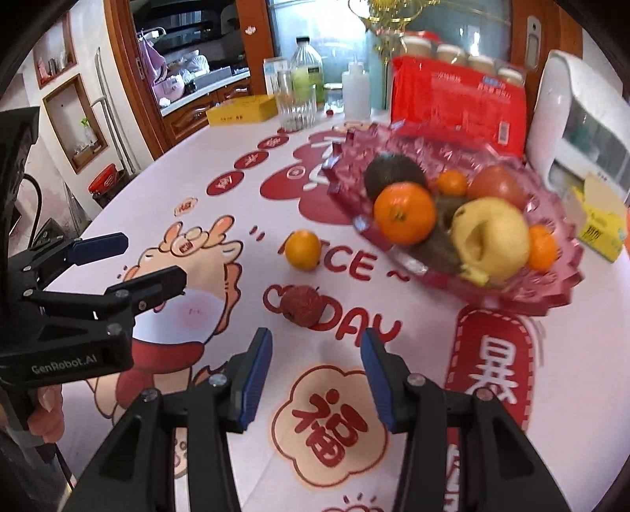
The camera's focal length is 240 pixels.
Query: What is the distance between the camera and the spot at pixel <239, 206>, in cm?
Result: I'd estimate 28.0 centimeters.
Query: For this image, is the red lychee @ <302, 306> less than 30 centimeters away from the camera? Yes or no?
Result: yes
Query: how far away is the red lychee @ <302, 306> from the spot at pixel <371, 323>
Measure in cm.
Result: 5.7 centimeters or so.
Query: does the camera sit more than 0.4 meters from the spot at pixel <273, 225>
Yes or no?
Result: no
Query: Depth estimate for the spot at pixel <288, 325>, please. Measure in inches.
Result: 7.3 inches.
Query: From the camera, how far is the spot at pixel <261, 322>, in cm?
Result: Depth: 18.9 centimeters.
